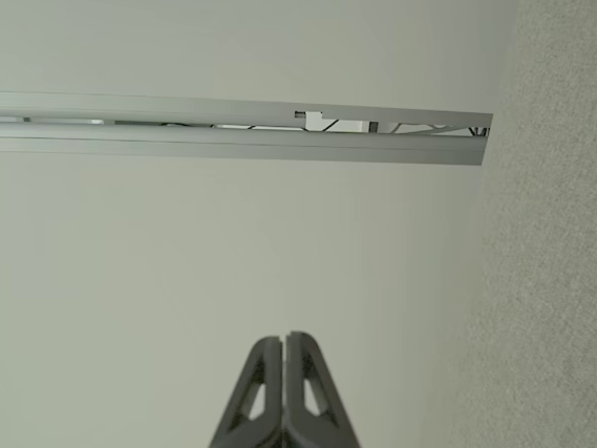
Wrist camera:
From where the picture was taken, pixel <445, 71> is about 70.8 centimeters away.
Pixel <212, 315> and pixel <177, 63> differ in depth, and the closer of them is pixel <177, 63>.
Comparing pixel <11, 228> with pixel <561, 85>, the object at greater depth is pixel <11, 228>.
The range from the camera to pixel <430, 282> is 80.8 centimeters.
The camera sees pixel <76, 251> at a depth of 77.7 centimeters.
